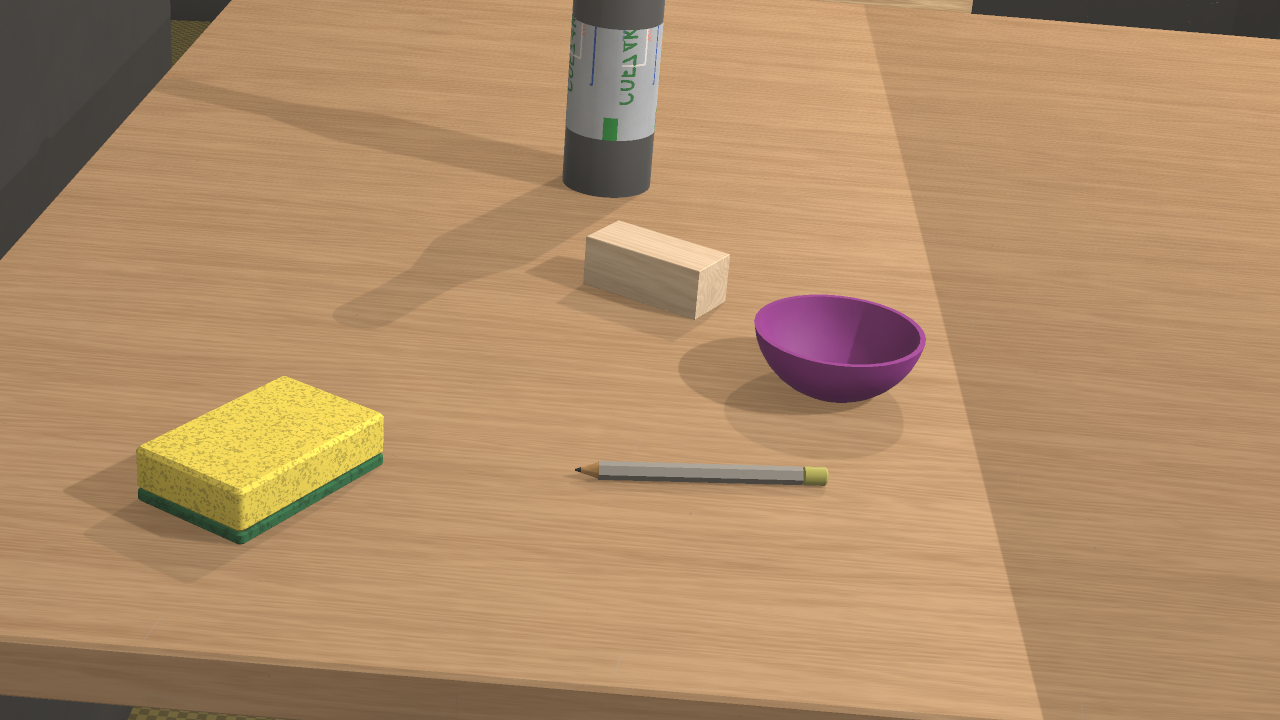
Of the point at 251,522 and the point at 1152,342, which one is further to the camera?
the point at 1152,342

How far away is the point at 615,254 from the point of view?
113.2 centimetres

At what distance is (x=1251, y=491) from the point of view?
97.7cm

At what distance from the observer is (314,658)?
2.576 ft

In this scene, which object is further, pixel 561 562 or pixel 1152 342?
pixel 1152 342

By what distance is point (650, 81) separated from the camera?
126.4 cm

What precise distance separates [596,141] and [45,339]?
0.399 m

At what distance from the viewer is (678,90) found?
1.511 meters

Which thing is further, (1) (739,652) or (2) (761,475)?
(2) (761,475)

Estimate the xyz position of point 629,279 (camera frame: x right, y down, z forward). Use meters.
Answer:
(-0.006, -0.047, 1.133)

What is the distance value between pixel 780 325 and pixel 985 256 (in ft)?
0.765

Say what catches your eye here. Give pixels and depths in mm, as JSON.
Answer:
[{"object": "block", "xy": [656, 269], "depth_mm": 1120}, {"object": "sponge", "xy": [259, 458], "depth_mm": 874}]

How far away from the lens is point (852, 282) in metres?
1.186

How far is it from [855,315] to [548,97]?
472mm

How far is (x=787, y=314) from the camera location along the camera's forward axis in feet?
3.506

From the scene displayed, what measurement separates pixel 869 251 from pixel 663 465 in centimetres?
34.8

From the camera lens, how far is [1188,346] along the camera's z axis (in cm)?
113.6

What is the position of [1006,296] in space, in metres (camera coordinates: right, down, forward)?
(0.225, -0.039, 1.184)
